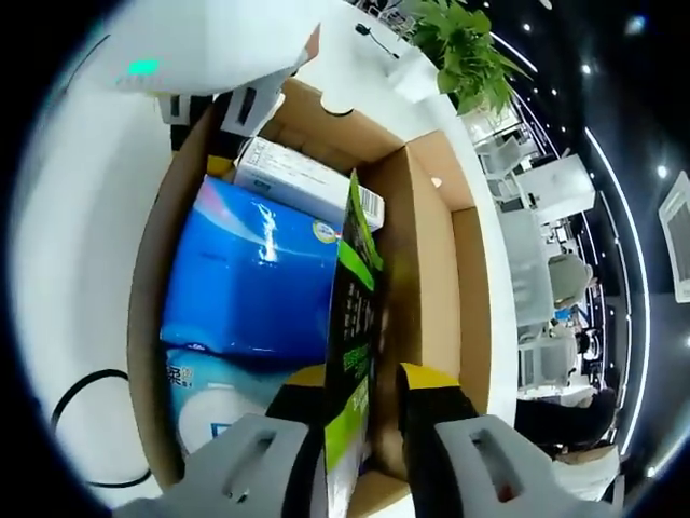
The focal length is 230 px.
Tell me the distance from the camera to point column 451, row 274. Report lengths in centimeters. Number only. 23.7
Tell me the distance from the camera to point column 321, row 175. Report lengths in centimeters. Number only. 15.3
Tell me the distance from the camera to point column 381, row 228. Report lengths in centimeters. Number only. 18.1
